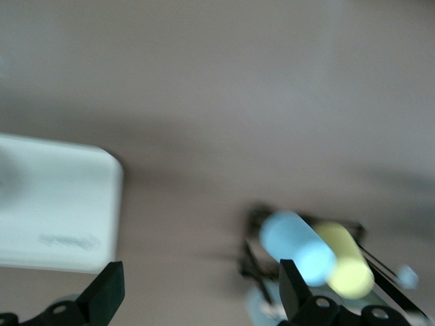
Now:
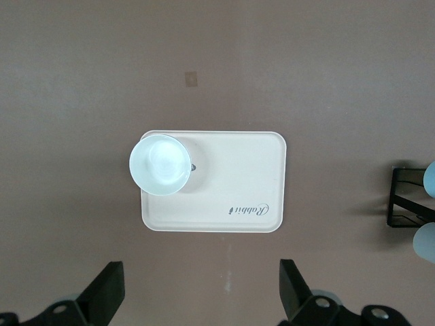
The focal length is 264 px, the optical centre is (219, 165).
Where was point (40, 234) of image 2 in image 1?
out of view
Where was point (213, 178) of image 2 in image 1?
[25, 199]
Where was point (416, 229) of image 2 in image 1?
[267, 277]
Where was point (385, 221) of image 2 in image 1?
[234, 267]
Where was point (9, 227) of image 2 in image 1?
out of view
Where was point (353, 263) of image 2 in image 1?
[196, 308]
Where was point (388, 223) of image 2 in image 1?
[237, 270]
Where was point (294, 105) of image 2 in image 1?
[136, 123]
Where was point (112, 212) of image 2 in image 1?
out of view
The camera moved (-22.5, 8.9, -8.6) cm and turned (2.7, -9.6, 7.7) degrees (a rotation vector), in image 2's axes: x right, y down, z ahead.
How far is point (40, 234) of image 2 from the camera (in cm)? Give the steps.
Same point in image 1: out of view, so can't triangulate
Depth ≈ 59.8 cm
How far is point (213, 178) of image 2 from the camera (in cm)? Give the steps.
Same point in image 1: (25, 199)
Lens distortion: small
Without the rotation = (25, 199) rotated by (-2.7, 9.6, -7.7) degrees = (91, 228)
Shift in x = 91 - 213 = -122 px
Pixels from centre = 91 - 219 = -128 px
Depth = (focal length * move right - pixels from centre * move ahead) / shift = (264 * (-22.5) - (-128) * (-8.6)) / (-122) = (-5940 - 1100.8) / (-122) = -7040.8 / (-122) = 57.7 cm
